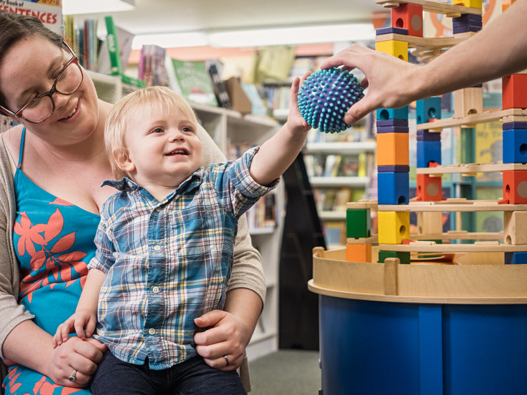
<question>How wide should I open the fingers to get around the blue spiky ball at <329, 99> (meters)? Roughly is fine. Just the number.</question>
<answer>0.11</answer>
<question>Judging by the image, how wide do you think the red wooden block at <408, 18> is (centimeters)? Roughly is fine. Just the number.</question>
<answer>6</answer>
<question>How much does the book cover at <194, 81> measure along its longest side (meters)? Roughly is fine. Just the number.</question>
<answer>0.24</answer>
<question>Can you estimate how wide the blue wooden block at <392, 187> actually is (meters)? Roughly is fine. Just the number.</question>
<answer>0.07</answer>
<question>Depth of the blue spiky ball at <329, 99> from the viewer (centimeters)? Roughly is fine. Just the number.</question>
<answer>140</answer>
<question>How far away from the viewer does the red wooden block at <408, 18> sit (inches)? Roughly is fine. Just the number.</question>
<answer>68</answer>
